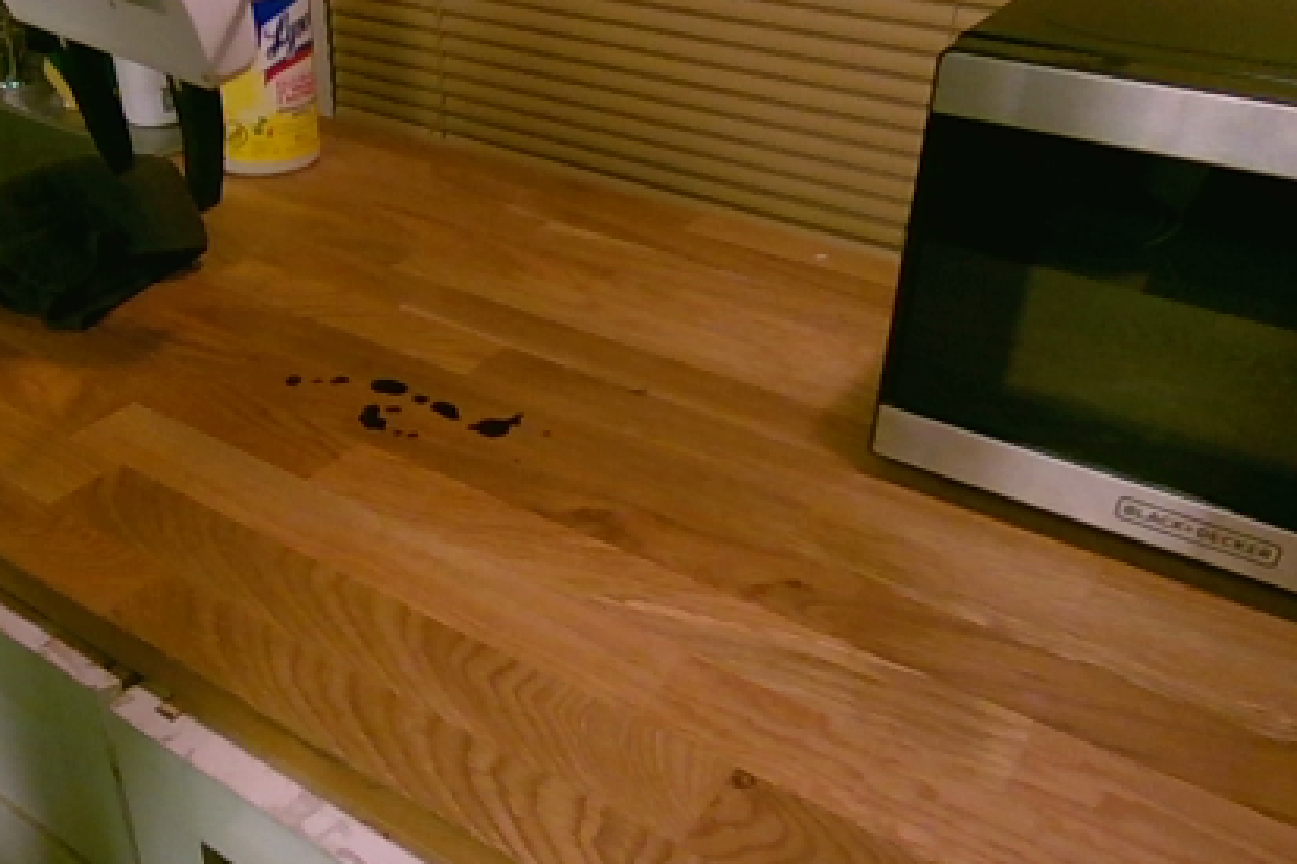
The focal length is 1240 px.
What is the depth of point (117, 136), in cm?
81.1
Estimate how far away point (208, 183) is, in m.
0.768
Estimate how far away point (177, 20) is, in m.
0.670
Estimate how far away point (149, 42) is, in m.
0.699
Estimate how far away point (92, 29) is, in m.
0.729
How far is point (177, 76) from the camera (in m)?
0.713
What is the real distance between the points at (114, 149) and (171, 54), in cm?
14.2
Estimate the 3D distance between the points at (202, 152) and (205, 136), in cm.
1.0
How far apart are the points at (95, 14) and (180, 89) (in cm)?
6.6
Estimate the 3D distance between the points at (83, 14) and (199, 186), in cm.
11.7
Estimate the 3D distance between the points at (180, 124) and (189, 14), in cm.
9.4
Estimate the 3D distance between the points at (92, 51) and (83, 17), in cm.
4.6
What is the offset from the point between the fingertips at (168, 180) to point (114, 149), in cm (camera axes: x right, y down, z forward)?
-3.7, -2.2, 0.8
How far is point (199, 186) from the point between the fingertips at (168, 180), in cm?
5.3
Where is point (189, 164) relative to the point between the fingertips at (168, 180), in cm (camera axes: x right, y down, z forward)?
2.7, 0.0, -5.0
